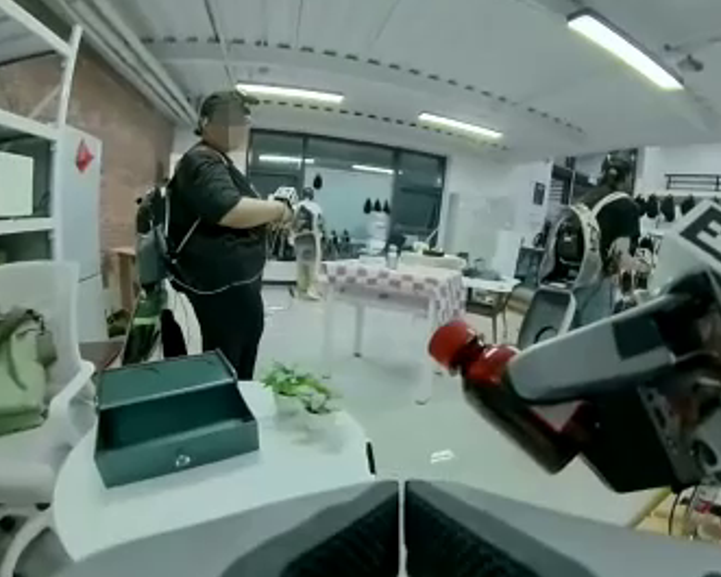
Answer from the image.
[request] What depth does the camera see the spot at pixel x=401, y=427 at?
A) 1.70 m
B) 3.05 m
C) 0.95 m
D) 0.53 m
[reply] A
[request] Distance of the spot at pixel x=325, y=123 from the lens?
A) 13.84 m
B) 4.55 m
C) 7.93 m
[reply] B
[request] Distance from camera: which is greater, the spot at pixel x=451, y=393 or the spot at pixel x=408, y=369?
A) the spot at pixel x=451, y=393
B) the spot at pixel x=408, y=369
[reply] B
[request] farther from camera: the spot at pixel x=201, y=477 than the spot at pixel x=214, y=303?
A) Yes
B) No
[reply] B
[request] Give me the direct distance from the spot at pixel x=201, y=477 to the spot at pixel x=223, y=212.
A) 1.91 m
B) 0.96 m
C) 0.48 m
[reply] B
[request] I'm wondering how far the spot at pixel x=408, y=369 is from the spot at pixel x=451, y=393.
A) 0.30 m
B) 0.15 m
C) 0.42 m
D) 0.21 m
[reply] C
